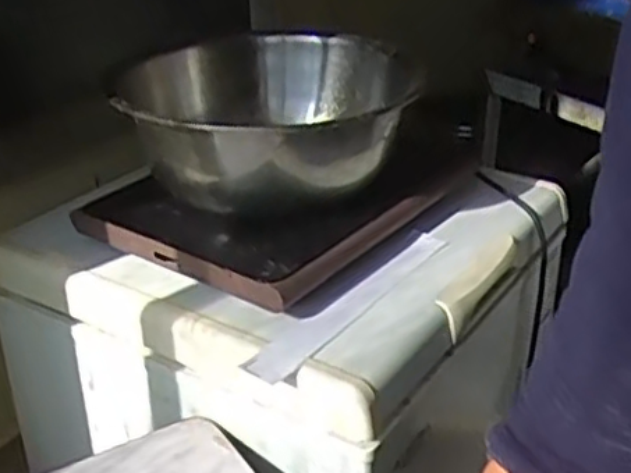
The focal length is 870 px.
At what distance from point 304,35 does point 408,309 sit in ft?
1.272

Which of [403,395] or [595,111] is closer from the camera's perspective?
[403,395]

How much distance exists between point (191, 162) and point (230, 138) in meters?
0.049

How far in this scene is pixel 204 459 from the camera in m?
0.823

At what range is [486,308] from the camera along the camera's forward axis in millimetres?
961

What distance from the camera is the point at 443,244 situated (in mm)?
1020

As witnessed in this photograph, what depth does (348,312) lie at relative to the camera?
0.874 metres

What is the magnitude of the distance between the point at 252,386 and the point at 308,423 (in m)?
0.065

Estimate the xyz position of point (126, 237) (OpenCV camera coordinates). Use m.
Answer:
(-0.199, 0.001, 0.910)

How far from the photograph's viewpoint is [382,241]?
0.959m

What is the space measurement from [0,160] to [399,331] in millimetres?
525

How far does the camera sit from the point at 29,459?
114.5 centimetres

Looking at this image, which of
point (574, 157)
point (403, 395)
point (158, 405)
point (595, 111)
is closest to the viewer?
point (403, 395)

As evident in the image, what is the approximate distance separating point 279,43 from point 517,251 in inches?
14.91

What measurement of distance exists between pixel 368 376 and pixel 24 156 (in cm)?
54.2

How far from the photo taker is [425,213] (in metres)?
1.021

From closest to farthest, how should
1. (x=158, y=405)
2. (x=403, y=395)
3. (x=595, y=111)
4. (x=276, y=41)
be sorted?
(x=403, y=395), (x=158, y=405), (x=276, y=41), (x=595, y=111)

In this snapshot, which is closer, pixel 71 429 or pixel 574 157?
pixel 71 429

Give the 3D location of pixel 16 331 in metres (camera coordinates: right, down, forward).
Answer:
(-0.350, 0.111, 1.009)

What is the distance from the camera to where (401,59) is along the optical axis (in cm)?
105.8

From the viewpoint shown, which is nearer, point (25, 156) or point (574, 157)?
point (25, 156)

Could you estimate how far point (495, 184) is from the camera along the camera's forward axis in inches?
44.03

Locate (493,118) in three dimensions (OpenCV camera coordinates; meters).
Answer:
(0.385, -0.254, 1.870)
